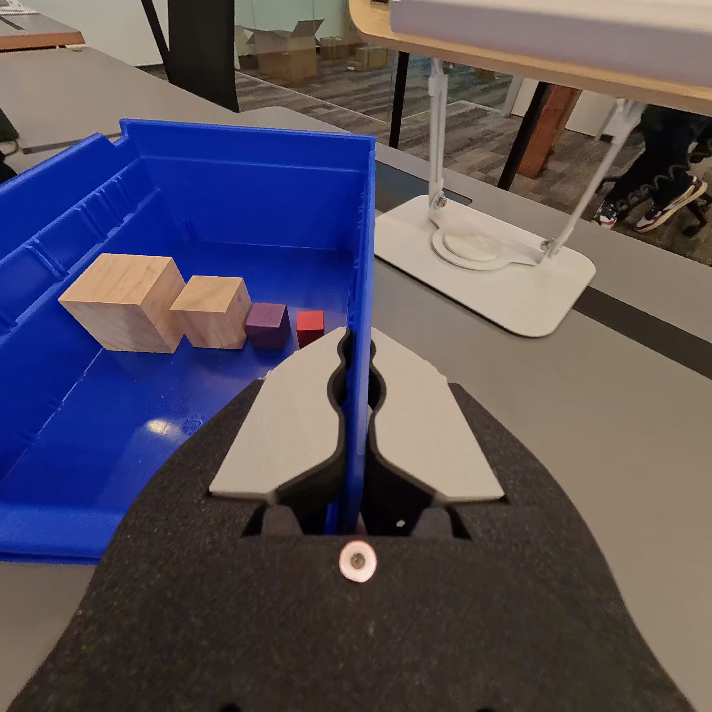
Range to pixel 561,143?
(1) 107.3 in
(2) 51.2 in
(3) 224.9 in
1
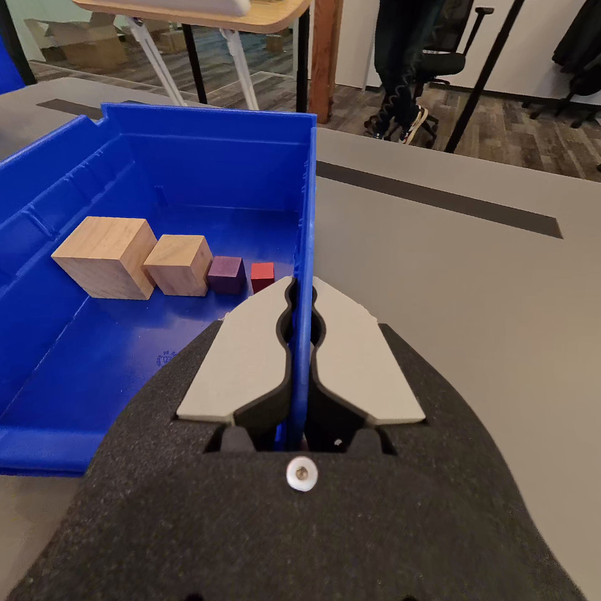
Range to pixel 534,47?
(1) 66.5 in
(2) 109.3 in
2
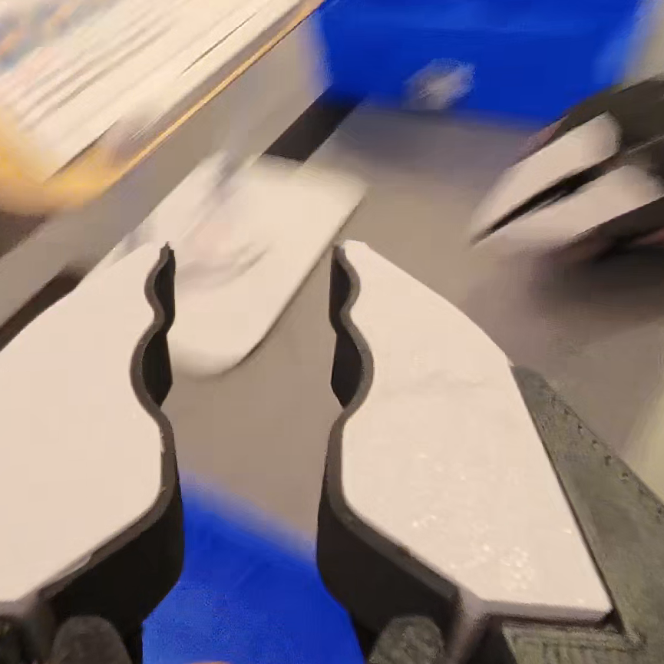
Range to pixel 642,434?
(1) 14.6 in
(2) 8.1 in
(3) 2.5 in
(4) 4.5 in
1
